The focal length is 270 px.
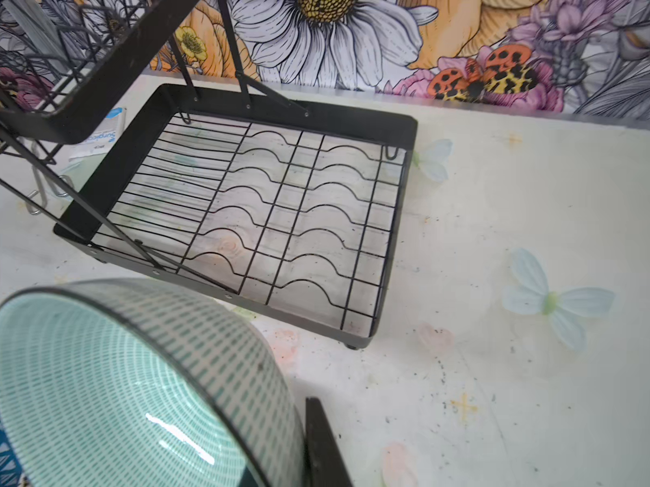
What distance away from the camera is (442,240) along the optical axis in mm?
377

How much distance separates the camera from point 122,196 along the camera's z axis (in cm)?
41.1

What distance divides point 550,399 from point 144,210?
1.814ft

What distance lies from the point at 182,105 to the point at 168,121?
0.035 metres

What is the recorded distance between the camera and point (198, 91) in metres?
0.425

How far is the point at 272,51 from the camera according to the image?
0.513 metres

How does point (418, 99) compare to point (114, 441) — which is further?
point (418, 99)

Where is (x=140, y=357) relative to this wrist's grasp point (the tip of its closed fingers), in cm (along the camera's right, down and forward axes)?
(-6.4, -1.1, 1.2)

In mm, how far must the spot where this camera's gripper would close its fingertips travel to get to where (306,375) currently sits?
225

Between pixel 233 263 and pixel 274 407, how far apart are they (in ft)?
1.026

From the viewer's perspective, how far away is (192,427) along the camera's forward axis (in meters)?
0.109

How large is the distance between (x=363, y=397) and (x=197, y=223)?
0.308 m

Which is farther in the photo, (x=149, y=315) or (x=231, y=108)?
(x=231, y=108)

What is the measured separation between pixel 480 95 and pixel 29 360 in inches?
24.49

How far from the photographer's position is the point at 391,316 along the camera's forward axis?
0.331m

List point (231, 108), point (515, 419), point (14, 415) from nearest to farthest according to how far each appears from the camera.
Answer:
point (14, 415) → point (515, 419) → point (231, 108)

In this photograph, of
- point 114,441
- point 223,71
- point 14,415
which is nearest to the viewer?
point 14,415

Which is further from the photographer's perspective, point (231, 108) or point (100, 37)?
point (100, 37)

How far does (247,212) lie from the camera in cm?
37.8

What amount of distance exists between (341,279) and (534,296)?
0.731 feet

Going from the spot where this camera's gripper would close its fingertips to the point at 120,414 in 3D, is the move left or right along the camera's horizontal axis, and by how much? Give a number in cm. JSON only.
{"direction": "left", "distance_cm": 7.5}

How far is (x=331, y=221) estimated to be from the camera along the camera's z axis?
38.5cm

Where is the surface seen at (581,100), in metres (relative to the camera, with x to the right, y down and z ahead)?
(0.393, -0.207, 0.489)

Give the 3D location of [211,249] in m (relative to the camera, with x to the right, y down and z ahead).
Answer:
(-0.161, 0.009, 0.364)

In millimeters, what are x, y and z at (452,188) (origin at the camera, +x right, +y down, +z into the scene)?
(176, -70, 414)

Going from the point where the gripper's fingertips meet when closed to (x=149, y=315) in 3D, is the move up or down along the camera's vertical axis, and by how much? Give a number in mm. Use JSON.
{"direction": "up", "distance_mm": 39}

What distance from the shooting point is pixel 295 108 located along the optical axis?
40.4 cm
